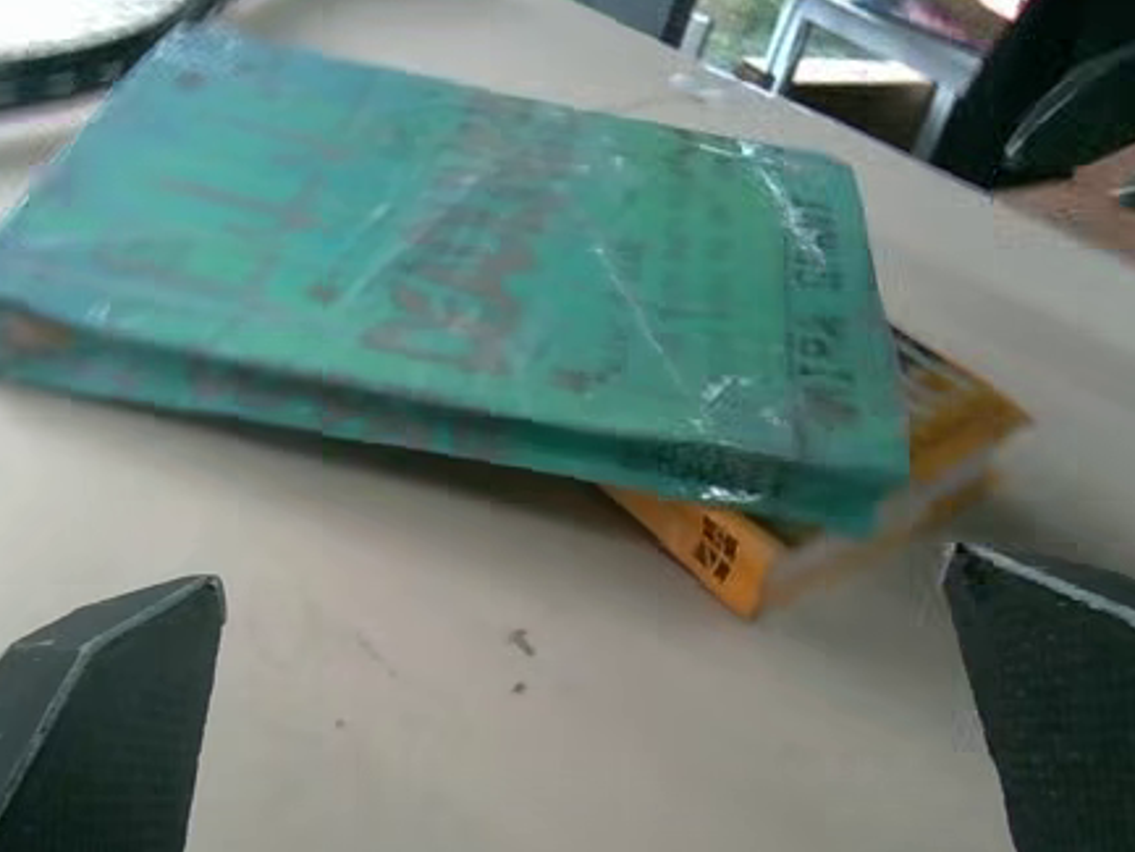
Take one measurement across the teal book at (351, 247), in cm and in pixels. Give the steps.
True span ≈ 23.8 cm
Edge pixels: (33, 191), (891, 342)
Apparent span = √((891 − 33)² + (342 − 191)²) = 871 px
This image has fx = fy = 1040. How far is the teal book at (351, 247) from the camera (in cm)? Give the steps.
Depth = focal length × true span ÷ apparent span = 1040 × 23.8 ÷ 871 = 28.4 cm
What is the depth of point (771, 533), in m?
0.25
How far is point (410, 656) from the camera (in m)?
0.22
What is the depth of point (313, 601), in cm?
22.2
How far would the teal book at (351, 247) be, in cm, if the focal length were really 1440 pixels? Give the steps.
Depth = focal length × true span ÷ apparent span = 1440 × 23.8 ÷ 871 = 39.3 cm
